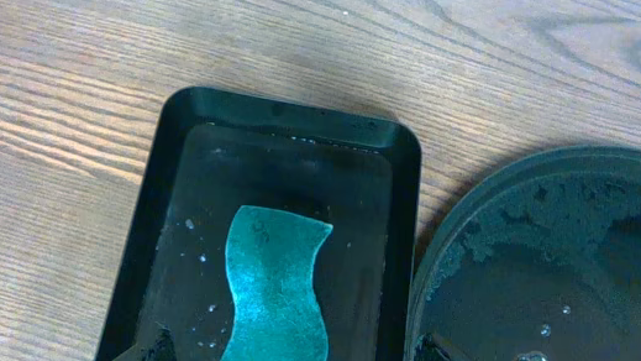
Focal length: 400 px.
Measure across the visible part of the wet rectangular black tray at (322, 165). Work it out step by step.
Actual span ≈ 19.2 cm
Edges: (124, 253), (409, 280)
Span in pixels = √((409 - 124)² + (280 - 253)²) = 286 px
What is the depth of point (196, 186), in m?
0.31
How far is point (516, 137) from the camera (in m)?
0.34
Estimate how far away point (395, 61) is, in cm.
35.3
